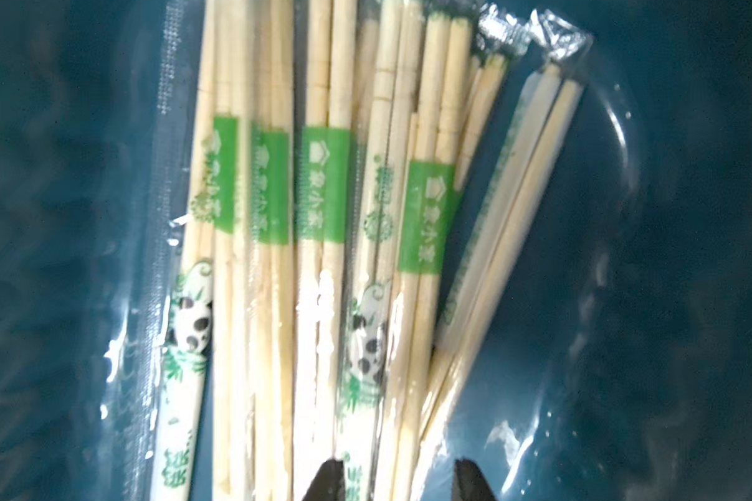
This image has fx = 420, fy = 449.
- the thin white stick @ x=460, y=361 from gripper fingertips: 1.4 in
